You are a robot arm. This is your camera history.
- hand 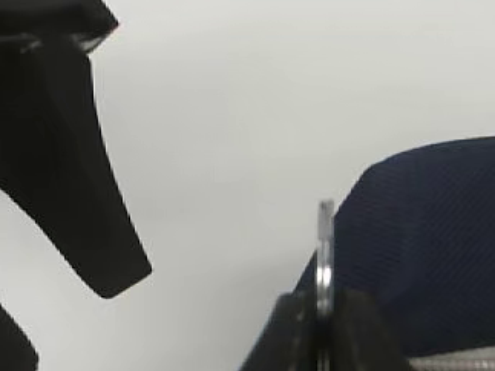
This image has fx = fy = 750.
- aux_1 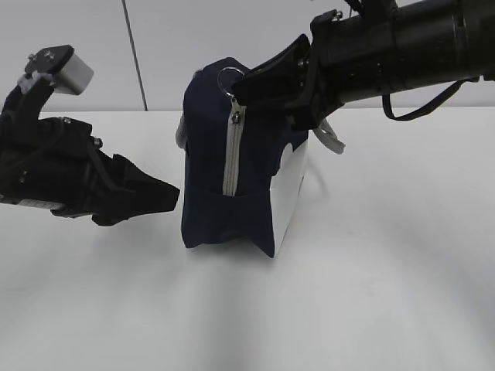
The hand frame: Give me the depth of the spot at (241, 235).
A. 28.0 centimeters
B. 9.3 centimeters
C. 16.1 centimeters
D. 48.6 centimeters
D

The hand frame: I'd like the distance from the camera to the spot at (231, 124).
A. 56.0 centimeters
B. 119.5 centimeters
A

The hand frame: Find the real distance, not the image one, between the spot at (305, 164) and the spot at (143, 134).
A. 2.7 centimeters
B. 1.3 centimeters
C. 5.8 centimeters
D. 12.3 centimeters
D

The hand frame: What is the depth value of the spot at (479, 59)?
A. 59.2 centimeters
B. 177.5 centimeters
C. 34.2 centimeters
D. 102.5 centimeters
A

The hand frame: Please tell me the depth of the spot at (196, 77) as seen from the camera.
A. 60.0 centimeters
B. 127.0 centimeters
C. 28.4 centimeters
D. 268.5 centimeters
A

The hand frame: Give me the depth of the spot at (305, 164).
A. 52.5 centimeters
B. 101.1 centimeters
A

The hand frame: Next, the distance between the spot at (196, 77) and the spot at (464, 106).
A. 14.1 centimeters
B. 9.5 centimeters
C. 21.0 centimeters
C

